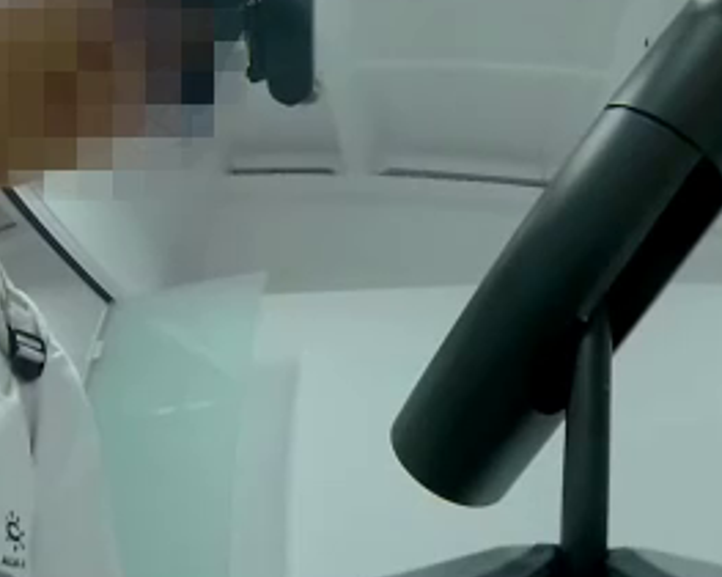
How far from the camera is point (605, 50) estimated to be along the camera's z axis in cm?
192.6

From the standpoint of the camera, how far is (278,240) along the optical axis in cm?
278.4

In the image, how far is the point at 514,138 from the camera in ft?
8.636

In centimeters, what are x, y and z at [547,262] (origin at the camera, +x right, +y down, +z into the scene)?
(5.3, -0.9, 11.4)

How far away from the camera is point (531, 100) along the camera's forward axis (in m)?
2.373

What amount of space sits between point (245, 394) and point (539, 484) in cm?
116.4

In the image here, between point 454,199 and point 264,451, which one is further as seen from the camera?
point 454,199

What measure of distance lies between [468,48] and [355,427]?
207.5cm

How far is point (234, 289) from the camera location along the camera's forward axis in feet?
6.223

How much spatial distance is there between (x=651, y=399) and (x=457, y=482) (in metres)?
1.880

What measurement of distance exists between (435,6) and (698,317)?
2.227 m

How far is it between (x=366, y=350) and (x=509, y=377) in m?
1.930

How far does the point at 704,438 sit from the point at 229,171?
3565 millimetres

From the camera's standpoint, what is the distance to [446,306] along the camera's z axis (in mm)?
2084

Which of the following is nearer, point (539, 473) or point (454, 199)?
point (539, 473)

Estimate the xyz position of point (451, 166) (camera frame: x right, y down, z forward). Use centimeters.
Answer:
(57.9, -85.9, 288.4)

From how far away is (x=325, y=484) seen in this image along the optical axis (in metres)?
1.707

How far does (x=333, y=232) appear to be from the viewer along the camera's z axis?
2.716 m

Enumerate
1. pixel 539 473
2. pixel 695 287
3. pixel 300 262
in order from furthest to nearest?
pixel 300 262
pixel 695 287
pixel 539 473

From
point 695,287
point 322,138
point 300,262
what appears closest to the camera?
point 695,287

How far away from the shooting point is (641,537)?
115.9cm

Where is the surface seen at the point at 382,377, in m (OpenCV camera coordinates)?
(0.086, 0.398, 1.920)

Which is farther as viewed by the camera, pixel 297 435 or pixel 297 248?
pixel 297 248
